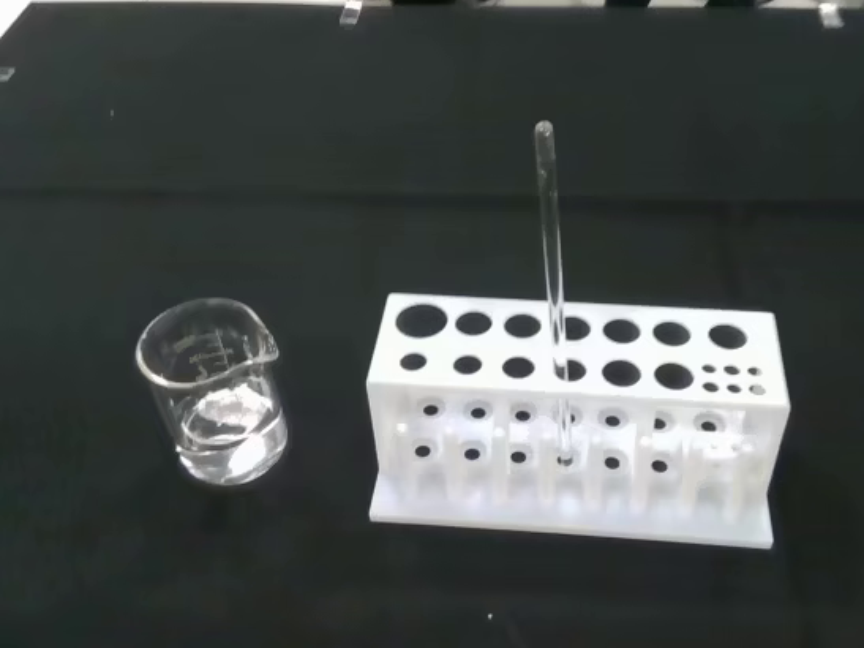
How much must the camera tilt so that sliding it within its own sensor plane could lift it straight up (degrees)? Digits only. 45
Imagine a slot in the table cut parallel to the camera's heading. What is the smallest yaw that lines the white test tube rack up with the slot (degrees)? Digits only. 77
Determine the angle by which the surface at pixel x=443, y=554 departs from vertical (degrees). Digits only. 90
